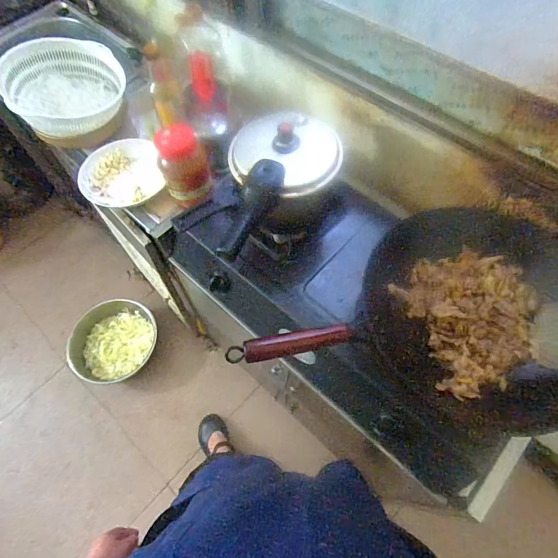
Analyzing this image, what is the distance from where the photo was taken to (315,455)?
1.281m

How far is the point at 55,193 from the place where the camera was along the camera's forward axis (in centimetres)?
179.4

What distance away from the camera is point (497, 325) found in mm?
656

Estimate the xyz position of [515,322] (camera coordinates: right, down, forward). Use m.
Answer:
(0.403, 0.073, 0.654)

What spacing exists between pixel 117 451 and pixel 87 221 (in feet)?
3.418

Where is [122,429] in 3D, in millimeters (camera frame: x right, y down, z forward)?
(-628, 604, 1538)

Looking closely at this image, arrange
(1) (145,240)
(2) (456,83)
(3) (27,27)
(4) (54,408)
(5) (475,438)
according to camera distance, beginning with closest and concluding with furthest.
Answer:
(5) (475,438) → (2) (456,83) → (1) (145,240) → (3) (27,27) → (4) (54,408)

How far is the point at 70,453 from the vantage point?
1.566 meters

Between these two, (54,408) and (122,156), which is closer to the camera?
(122,156)

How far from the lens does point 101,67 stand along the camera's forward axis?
96.1 centimetres

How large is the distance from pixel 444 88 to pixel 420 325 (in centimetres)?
43.2

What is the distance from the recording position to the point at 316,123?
2.214ft

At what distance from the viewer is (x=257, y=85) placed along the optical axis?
0.962 meters

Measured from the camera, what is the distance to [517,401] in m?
0.596

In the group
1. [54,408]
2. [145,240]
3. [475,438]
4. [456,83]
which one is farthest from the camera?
[54,408]

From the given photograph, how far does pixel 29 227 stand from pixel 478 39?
6.290 ft

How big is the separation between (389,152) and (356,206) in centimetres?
13.5

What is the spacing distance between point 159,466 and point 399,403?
1132mm

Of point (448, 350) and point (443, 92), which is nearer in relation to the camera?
point (448, 350)

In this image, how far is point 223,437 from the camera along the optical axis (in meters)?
1.309

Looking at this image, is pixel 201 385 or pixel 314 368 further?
pixel 201 385

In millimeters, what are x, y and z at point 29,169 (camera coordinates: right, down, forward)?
(-1115, -487, 1714)

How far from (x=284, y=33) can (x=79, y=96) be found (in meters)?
0.525
